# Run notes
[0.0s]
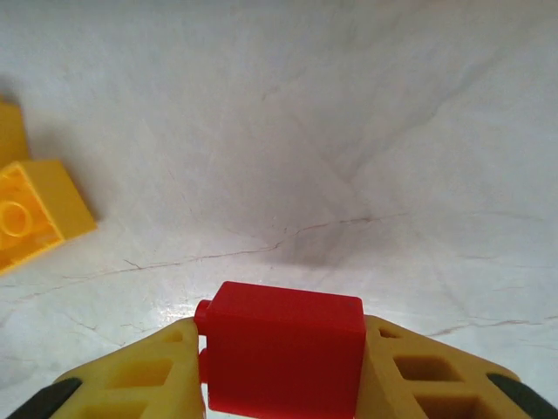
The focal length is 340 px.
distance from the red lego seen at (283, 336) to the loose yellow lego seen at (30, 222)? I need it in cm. 10.3 cm
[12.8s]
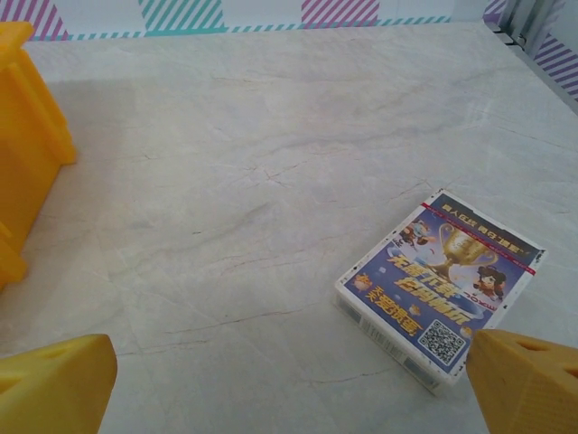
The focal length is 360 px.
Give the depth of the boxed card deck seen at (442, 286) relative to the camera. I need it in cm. 15.9 cm
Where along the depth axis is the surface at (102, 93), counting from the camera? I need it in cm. 29.5 cm
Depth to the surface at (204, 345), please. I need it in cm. 16.0 cm
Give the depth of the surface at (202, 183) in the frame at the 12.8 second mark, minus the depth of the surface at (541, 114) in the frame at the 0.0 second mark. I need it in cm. 11.4 cm
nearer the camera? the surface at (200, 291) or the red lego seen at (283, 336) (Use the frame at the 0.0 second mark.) The red lego seen at (283, 336)
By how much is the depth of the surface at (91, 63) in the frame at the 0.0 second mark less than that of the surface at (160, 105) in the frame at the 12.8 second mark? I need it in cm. 15.3 cm
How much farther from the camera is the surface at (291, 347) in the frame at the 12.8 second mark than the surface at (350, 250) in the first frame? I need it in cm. 2.8 cm
